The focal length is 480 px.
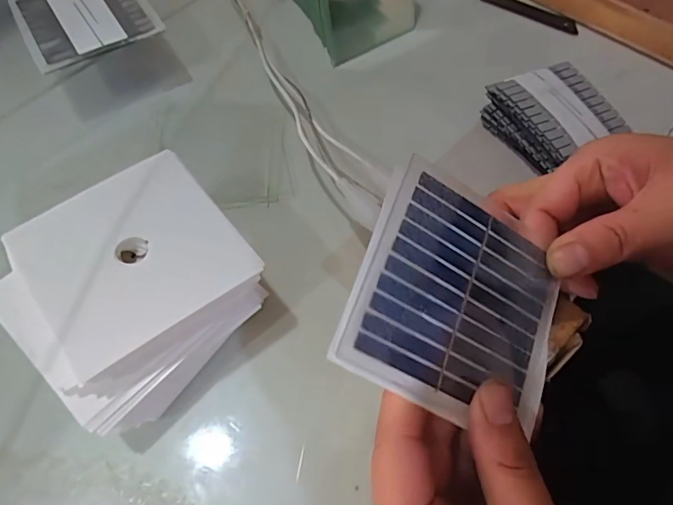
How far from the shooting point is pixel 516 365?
0.202m

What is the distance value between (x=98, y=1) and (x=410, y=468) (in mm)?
390

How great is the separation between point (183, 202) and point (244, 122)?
0.437 feet

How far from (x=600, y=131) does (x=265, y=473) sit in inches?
12.96

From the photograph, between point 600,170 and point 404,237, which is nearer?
point 404,237

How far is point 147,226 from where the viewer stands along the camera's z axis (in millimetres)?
253

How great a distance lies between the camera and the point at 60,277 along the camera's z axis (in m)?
0.238

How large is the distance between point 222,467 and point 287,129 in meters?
0.235

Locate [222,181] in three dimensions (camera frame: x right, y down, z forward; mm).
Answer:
(-83, -51, 349)

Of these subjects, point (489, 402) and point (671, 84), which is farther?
point (671, 84)

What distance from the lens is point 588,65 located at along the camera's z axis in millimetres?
424

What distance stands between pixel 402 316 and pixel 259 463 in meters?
0.138

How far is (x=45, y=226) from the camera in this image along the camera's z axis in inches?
9.94

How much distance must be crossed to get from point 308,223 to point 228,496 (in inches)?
6.89

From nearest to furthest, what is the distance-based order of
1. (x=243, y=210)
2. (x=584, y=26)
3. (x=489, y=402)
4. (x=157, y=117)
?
(x=489, y=402) < (x=243, y=210) < (x=157, y=117) < (x=584, y=26)

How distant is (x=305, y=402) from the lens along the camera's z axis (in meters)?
0.276

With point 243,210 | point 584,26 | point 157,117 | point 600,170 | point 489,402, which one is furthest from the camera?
point 584,26

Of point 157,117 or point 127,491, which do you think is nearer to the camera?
point 127,491

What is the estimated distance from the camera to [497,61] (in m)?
0.445

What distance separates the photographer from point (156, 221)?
254mm

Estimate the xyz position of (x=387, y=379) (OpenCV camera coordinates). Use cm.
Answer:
(1.9, 4.6, 17.6)

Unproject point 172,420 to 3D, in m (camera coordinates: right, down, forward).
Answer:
(-0.093, 0.095, 0.272)

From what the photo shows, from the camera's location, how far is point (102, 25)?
35.4 centimetres
